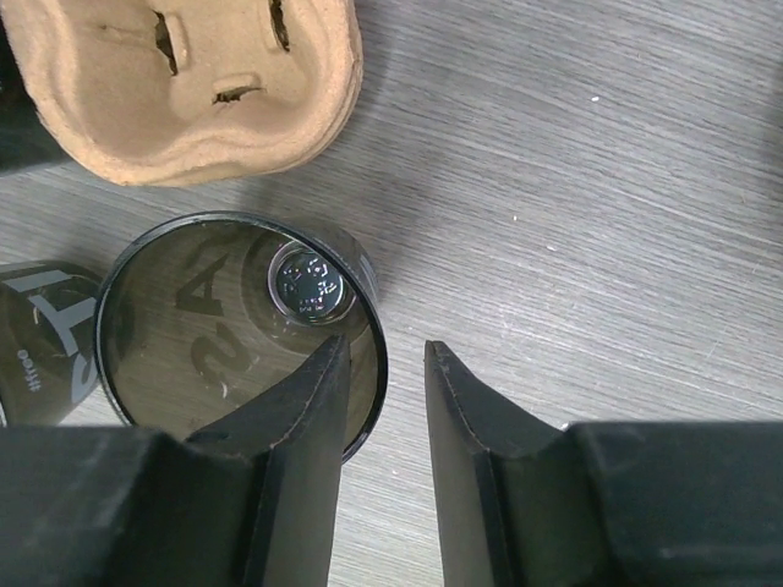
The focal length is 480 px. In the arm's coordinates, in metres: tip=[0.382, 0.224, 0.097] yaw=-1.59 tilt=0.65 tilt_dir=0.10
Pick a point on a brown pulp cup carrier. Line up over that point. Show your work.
Brown pulp cup carrier: pixel (162, 92)
Going straight down, the gripper lands at: (402, 292)
Error right in the image ≈ -0.092 m
Error up in the image ≈ 0.084 m
Image right, in the arm's axes = (cos(yaw), sin(yaw)) = (cos(-1.59), sin(-1.59)) = (-0.019, -1.000)
Image up, in the arm's axes = (-sin(yaw), cos(yaw)) = (1.000, -0.019)
Move = error right × image right + error up × image up = -0.092 × (-0.019, -1.000) + 0.084 × (1.000, -0.019) = (0.086, 0.090) m
Target = tip + move = (0.382, 0.224) + (0.086, 0.090) = (0.468, 0.314) m
Distance to move = √(0.086² + 0.090²) = 0.124 m
Lined up before the move (within 0.02 m)? 0.124 ≥ 0.02, so no
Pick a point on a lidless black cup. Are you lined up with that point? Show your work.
Lidless black cup: pixel (218, 302)
Going straight down, the gripper lands at: (402, 292)
Error right in the image ≈ -0.070 m
Error up in the image ≈ 0.004 m
Image right, in the arm's axes = (cos(yaw), sin(yaw)) = (cos(-1.59), sin(-1.59)) = (-0.019, -1.000)
Image up, in the arm's axes = (-sin(yaw), cos(yaw)) = (1.000, -0.019)
Move = error right × image right + error up × image up = -0.070 × (-0.019, -1.000) + 0.004 × (1.000, -0.019) = (0.005, 0.070) m
Target = tip + move = (0.382, 0.224) + (0.005, 0.070) = (0.387, 0.294) m
Distance to move = √(0.005² + 0.070²) = 0.070 m
Lined up (within 0.02 m)? 0.070 ≥ 0.02, so no
